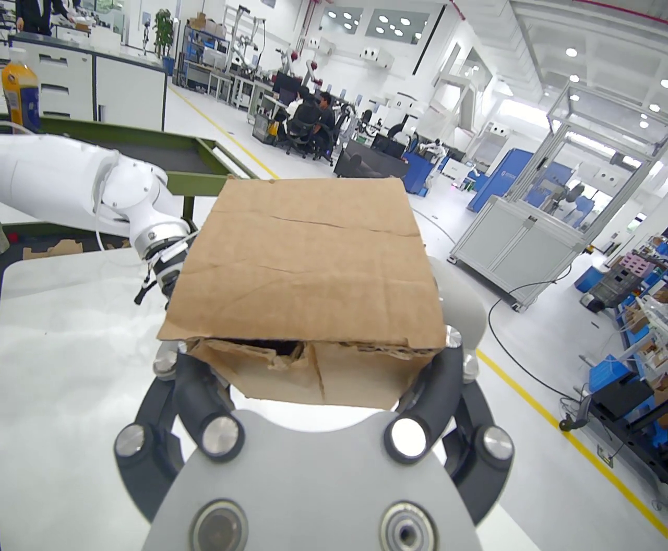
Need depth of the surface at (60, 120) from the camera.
631 millimetres from the camera.
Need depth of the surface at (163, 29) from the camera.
4683 millimetres from the camera.
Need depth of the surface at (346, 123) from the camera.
4561 millimetres from the camera.
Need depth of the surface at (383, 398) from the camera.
98 millimetres from the camera.
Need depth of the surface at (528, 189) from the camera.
2586 millimetres from the camera.
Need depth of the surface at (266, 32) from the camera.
5448 millimetres from the camera.
